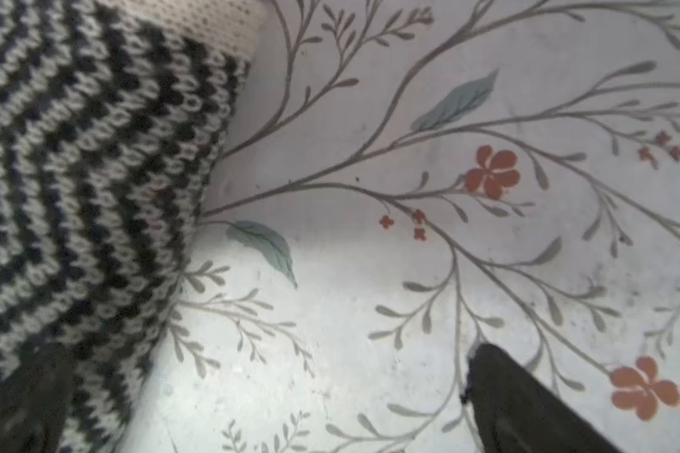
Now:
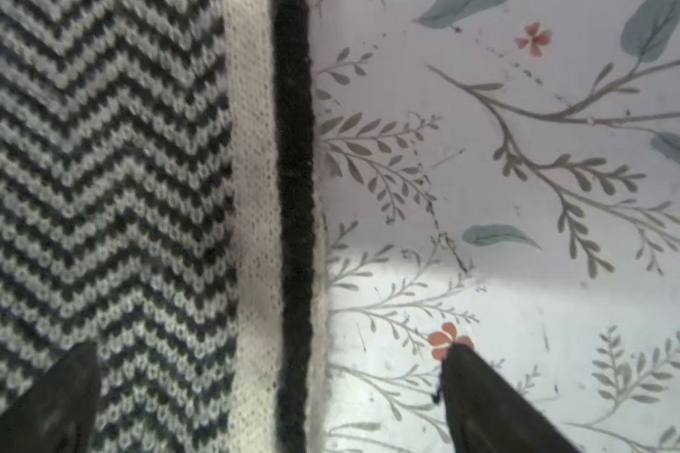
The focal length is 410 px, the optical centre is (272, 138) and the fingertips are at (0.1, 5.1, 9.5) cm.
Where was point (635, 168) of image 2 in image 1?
[218, 262]
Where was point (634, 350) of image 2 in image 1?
[256, 441]
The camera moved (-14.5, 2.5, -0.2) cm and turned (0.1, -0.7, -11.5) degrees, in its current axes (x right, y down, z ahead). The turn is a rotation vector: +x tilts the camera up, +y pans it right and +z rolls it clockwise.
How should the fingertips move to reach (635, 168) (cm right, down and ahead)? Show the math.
In image 1: (218, 262)
Lens distortion: small
Corrected for the turn = (218, 262) rotated by (-0.1, 0.7, 11.5) degrees = (199, 250)
Disparity in x = 199 - 635 = -436 px
Pixels from centre = 199 - 272 = -73 px
Depth = (focal length × move right - pixels from centre × move ahead) / disparity = (410 × (-14.5) - (-73) × (-0.2)) / (-436) = (-5945 - 14.6) / (-436) = -5959.6 / (-436) = 13.7 cm
Right of the camera = (x - centre x) × depth / focal length = (635 - 272) × 13.7 / 410 = 12.1 cm
Down from the camera = (y - centre y) × depth / focal length = (168 - 138) × 13.7 / 410 = 1.0 cm
From the fingertips = (right, down, depth) - fingertips = (12.1, 1.0, 13.7) - (0.1, 5.1, 9.5) = (12.0, -4.1, 4.2) cm
Would the fingertips close on that exact spot? no
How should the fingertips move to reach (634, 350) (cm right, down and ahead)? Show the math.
In image 1: (256, 441)
Lens distortion: small
Corrected for the turn = (256, 441) rotated by (-0.1, 0.7, 11.5) degrees = (201, 433)
Disparity in x = 201 - 634 = -433 px
Pixels from centre = 201 - 272 = -71 px
Depth = (focal length × move right - pixels from centre × move ahead) / disparity = (410 × (-14.5) - (-71) × (-0.2)) / (-433) = (-5945 - 14.2) / (-433) = -5959.2 / (-433) = 13.8 cm
Right of the camera ≈ 12.2 cm
Down from the camera ≈ 6.7 cm
From the fingertips = (right, down, depth) - fingertips = (12.2, 6.7, 13.8) - (0.1, 5.1, 9.5) = (12.1, 1.6, 4.3) cm
Would the fingertips close on that exact spot? no
